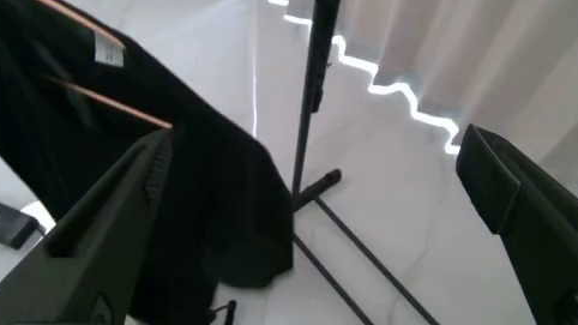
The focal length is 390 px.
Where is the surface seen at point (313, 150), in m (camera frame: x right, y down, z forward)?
(0.088, -0.045, 1.375)

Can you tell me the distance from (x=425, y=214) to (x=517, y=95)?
0.47 metres

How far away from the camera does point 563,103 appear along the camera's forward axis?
1.11 meters

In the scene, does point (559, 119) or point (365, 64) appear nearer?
point (559, 119)

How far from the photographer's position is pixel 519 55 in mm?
1121

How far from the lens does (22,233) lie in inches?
43.84

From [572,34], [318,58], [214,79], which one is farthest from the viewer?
[214,79]

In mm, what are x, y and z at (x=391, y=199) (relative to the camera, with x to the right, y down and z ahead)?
(336, 119, 1281)

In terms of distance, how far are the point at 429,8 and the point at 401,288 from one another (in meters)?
0.91

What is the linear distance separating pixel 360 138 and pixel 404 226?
357 mm

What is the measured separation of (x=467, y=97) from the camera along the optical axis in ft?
4.51

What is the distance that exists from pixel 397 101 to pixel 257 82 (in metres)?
0.56

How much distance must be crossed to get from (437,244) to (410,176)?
0.24 m

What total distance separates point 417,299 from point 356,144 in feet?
1.80

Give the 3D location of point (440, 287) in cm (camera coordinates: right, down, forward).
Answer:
(43.7, 35.7, 113.2)

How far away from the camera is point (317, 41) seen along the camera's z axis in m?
0.72

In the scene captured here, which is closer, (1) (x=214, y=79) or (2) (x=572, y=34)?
(2) (x=572, y=34)

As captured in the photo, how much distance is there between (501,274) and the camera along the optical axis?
1158 millimetres

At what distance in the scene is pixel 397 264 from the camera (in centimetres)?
116.5

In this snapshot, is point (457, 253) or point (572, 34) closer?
point (572, 34)

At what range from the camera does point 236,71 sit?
1.57 meters

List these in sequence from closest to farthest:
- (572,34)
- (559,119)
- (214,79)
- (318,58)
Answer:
(318,58)
(572,34)
(559,119)
(214,79)

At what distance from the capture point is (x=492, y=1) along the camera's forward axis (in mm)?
1101
